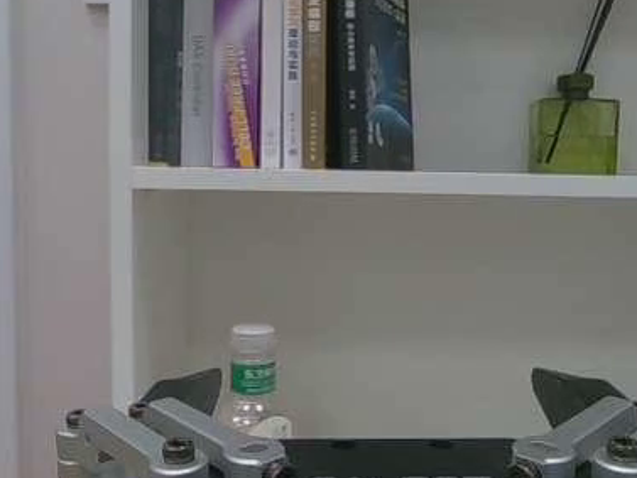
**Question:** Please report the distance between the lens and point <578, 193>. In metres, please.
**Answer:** Somewhere near 0.528m.

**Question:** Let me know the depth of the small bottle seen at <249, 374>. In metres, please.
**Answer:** 0.584m from the camera.

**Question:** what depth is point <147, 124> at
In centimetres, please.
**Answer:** Roughly 59.4cm.

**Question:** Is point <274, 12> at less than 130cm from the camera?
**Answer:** yep

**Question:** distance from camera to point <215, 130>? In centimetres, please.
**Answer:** 60.9cm from the camera.

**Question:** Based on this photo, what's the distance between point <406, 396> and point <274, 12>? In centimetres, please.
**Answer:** They're about 46.9cm apart.

